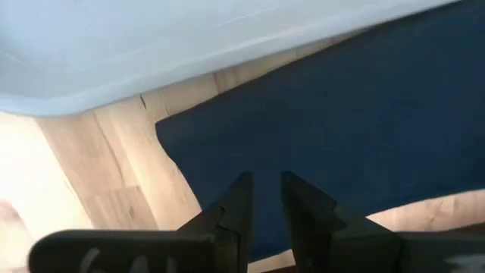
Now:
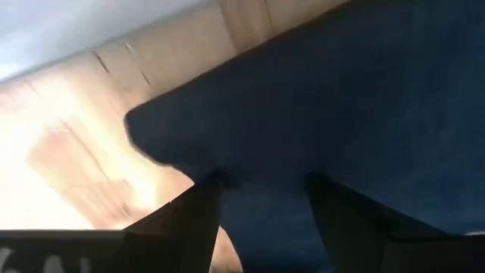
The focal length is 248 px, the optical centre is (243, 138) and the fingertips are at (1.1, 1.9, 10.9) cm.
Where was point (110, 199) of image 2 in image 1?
[121, 206]
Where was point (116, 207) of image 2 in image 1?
[124, 213]
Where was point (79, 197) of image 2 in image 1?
[97, 206]
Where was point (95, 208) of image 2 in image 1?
[107, 216]
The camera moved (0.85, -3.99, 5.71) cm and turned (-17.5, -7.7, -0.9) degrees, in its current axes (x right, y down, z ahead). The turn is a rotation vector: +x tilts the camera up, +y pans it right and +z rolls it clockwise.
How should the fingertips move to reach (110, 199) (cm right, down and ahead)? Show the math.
Same point in image 1: (121, 206)
Lens distortion: small
Without the rotation = (121, 206) rotated by (17.5, 7.7, 0.9) degrees = (163, 126)
Parallax in y = 126 − 199 = -73 px
Pixels from centre = 126 − 138 = -12 px
Depth = (focal length × move down − pixels from centre × move ahead) / parallax = (248 × (-3.99) − (-12) × 5.71) / (-73) = (-989.52 − (-68.52)) / (-73) = -921 / (-73) = 12.6 cm
Right of the camera = (x − centre x) × depth / focal length = (110 − 243) × 12.6 / 248 = -6.8 cm
Down from the camera = (y − centre y) × depth / focal length = (199 − 138) × 12.6 / 248 = 3.1 cm
Offset = (right, down, depth) − fingertips = (-6.8, 3.1, 12.6) − (1.1, 1.9, 10.9) = (-7.9, 1.2, 1.7) cm
Between the fingers? no
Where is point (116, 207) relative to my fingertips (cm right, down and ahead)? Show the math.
Same point in image 1: (124, 213)
Lens distortion: small
Without the rotation = (124, 213) rotated by (17.5, 7.7, 0.9) degrees = (166, 132)
Parallax in y = 132 − 207 = -75 px
Pixels from centre = 132 − 138 = -6 px
Depth = (focal length × move down − pixels from centre × move ahead) / parallax = (248 × (-3.99) − (-6) × 5.71) / (-75) = (-989.52 − (-34.26)) / (-75) = -955.26 / (-75) = 12.7 cm
Right of the camera = (x − centre x) × depth / focal length = (116 − 243) × 12.7 / 248 = -6.5 cm
Down from the camera = (y − centre y) × depth / focal length = (207 − 138) × 12.7 / 248 = 3.5 cm
Offset = (right, down, depth) − fingertips = (-6.5, 3.5, 12.7) − (1.1, 1.9, 10.9) = (-7.6, 1.6, 1.8) cm
Between the fingers? no
